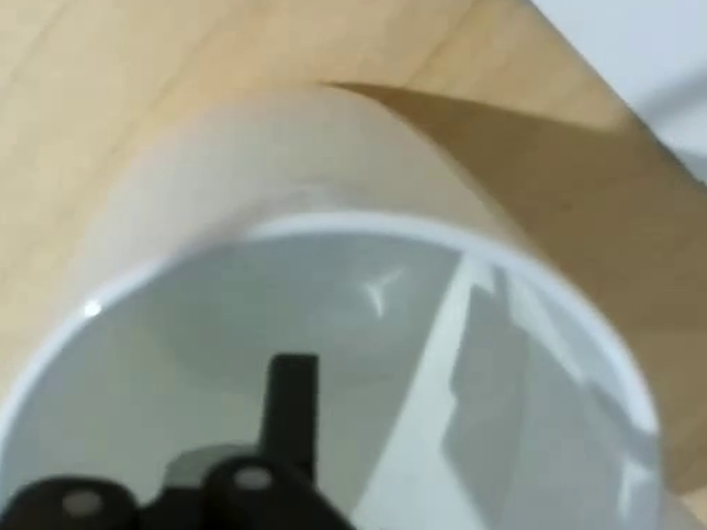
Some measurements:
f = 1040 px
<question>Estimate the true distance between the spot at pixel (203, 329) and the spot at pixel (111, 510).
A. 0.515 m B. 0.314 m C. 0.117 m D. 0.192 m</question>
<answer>C</answer>
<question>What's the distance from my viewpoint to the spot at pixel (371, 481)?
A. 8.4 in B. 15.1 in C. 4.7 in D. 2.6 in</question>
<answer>A</answer>
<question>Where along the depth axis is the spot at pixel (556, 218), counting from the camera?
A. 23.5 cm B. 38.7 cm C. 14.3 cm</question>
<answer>A</answer>
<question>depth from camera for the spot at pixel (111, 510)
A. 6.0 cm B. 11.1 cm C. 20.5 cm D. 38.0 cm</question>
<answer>B</answer>
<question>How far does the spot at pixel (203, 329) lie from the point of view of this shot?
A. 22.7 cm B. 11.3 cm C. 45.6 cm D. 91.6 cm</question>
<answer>A</answer>
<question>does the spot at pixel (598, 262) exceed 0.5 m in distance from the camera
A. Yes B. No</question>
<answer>B</answer>
